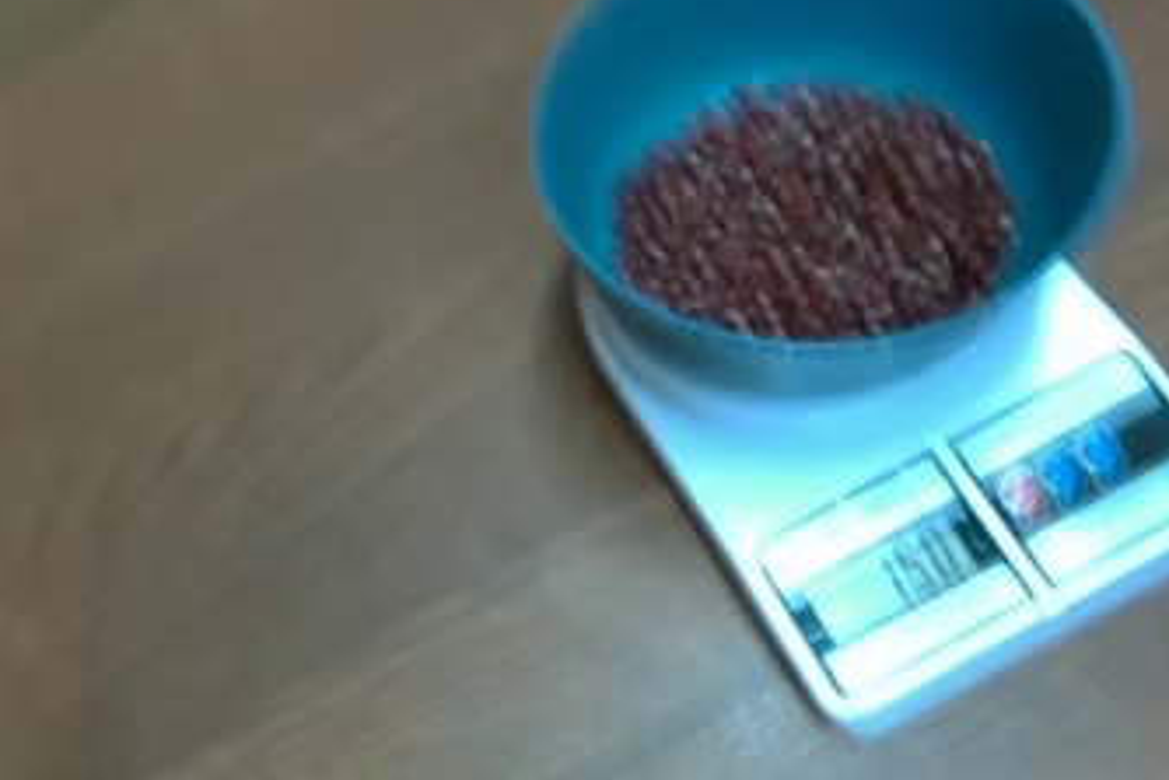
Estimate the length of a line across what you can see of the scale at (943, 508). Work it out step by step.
Real size ≈ 15.5 cm
Edges: (709, 535), (1098, 294)
Apparent size = √((1098 − 709)² + (535 − 294)²) = 458 px
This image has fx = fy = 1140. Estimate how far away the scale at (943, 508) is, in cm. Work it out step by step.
Distance from the camera = focal length × real size ÷ apparent size = 1140 × 15.5 ÷ 458 = 38.6 cm
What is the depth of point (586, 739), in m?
0.37
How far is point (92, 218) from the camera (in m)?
0.51
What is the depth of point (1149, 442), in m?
0.36
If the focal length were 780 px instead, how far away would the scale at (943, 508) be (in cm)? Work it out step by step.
Distance from the camera = focal length × real size ÷ apparent size = 780 × 15.5 ÷ 458 = 26.4 cm
